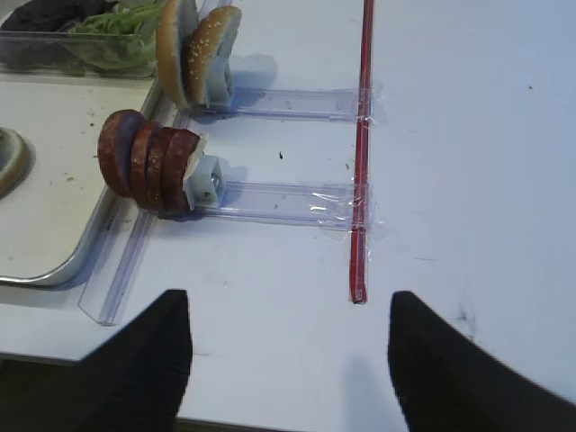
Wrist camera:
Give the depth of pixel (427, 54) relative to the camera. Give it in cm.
Maybe 45.1 centimeters.
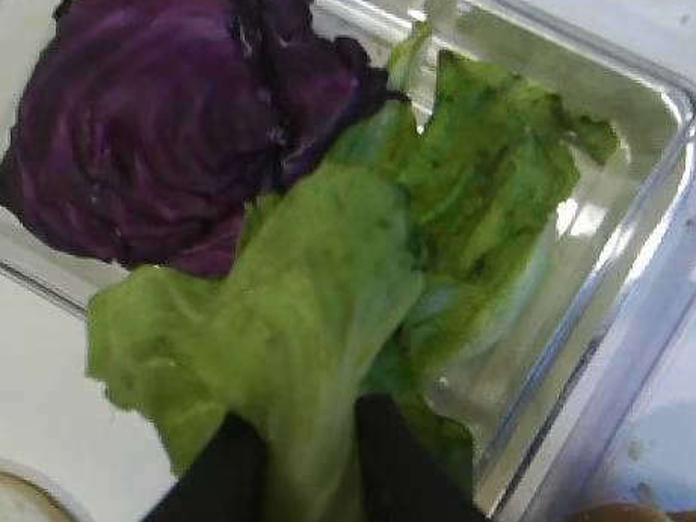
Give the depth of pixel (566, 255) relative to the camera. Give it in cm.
Maybe 24.2 centimeters.
